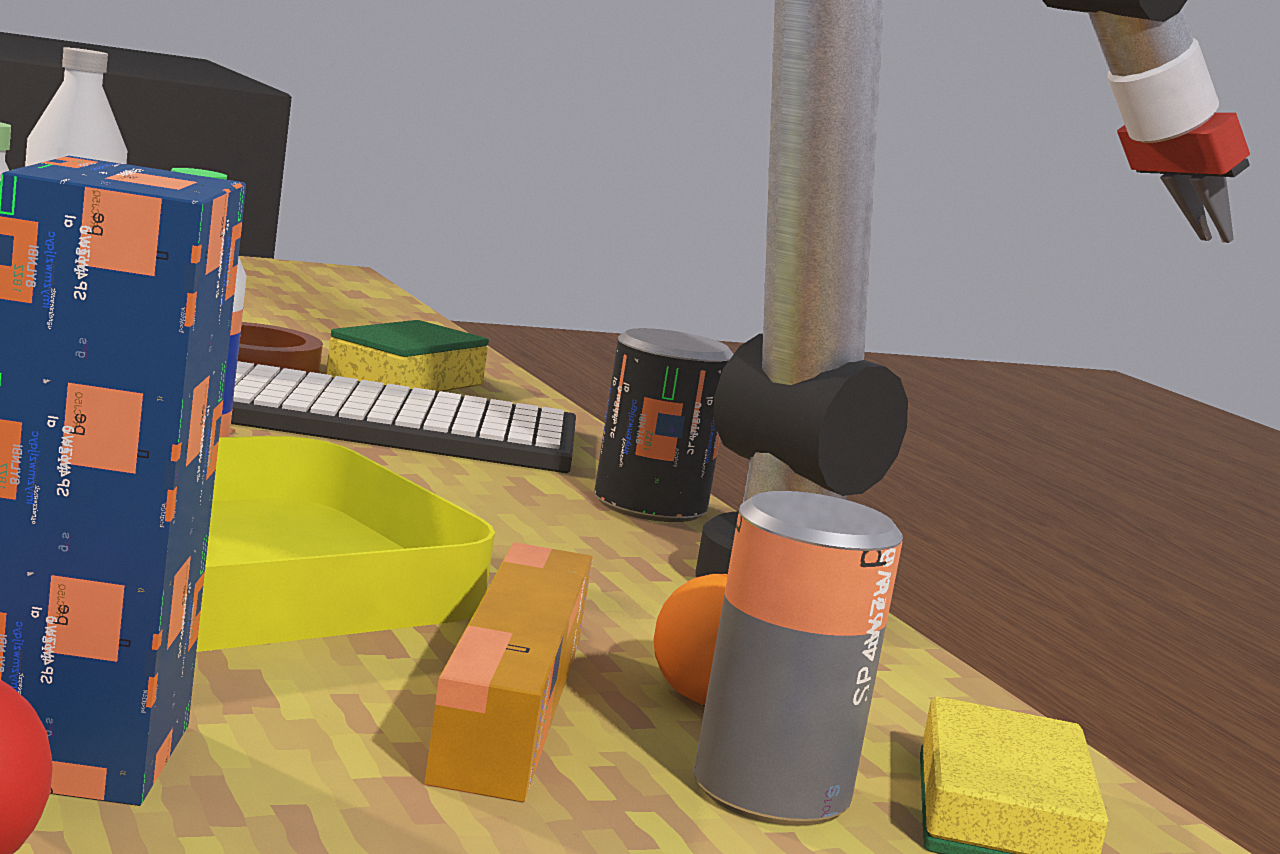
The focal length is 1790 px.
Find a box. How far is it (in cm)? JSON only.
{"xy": [509, 674], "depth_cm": 70.0}
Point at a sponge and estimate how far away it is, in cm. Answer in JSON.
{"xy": [1007, 783], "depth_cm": 71.5}
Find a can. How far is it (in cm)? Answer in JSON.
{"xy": [661, 425], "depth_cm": 110.4}
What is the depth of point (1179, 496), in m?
4.88
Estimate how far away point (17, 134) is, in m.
2.44
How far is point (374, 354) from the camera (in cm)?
134.5
